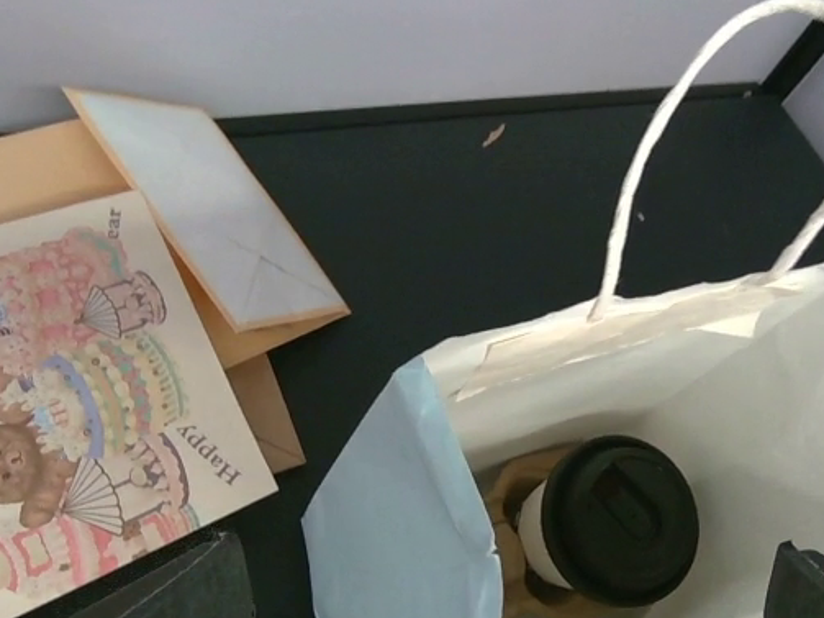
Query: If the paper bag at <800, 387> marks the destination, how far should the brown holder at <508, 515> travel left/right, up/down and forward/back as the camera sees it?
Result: 13.7 centimeters right, then 8.5 centimeters up, then 10.4 centimeters back
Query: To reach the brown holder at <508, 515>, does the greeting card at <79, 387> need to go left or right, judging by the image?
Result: right
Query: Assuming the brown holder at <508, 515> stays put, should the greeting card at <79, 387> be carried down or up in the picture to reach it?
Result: down
